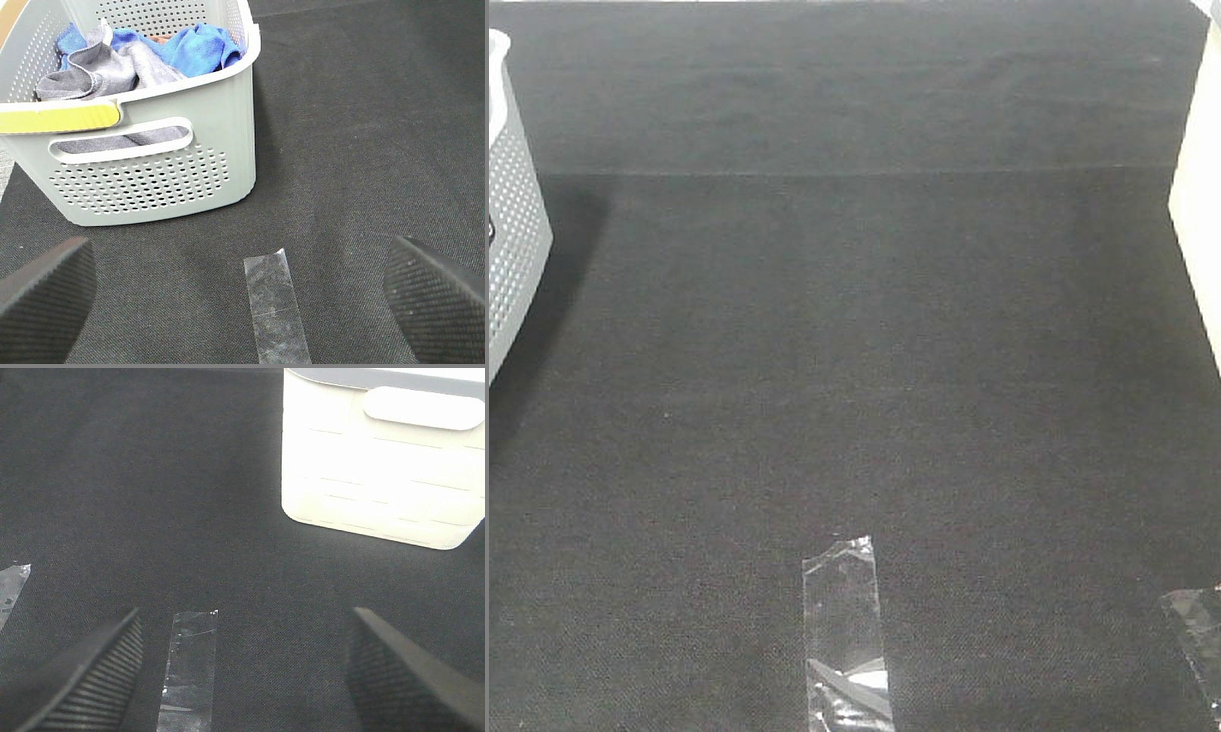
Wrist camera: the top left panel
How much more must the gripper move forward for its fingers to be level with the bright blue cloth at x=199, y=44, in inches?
17.0 in
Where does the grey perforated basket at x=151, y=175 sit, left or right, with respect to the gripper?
Left
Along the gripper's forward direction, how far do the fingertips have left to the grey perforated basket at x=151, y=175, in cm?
23.4 cm
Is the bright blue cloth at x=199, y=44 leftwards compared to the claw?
Yep
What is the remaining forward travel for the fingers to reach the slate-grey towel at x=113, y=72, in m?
0.353 m
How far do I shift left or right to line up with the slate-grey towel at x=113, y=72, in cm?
14.4 cm left
